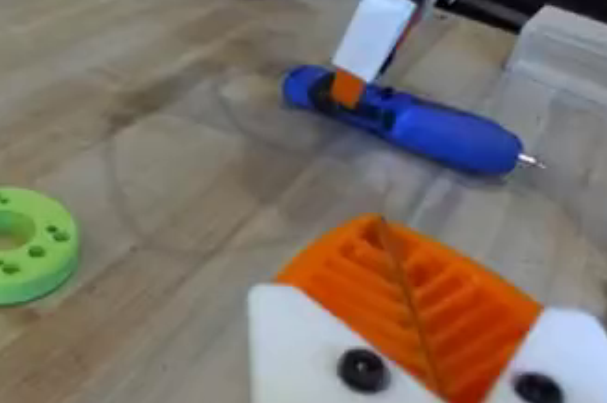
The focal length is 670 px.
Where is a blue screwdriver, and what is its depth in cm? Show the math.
Position in the image: (433, 130)
Edges: (283, 81), (541, 167)
Size in the image = sqrt((541 - 283)**2 + (167 - 81)**2) = 272 px
Actual size ~ 23.2 cm
Distance = focal length * actual size / size in the image = 670 * 23.2 / 272 = 57.1 cm
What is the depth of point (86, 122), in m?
0.533
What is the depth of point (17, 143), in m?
0.498
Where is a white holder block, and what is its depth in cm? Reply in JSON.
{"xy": [594, 60], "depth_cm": 71.9}
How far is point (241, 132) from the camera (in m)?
0.558
